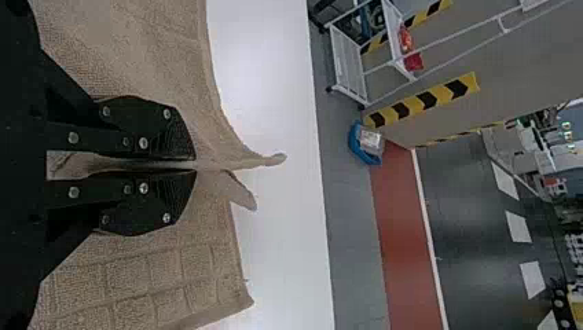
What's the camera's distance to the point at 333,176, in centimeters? Somewhere near 186.0 cm.
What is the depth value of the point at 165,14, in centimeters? It's roughly 29.7 cm from the lens.
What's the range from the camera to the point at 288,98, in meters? The depth is 0.427 m.
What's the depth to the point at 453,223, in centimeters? Roughly 319.4 cm.
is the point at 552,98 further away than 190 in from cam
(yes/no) No.
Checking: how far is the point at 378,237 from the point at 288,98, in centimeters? It's about 182.9 cm.
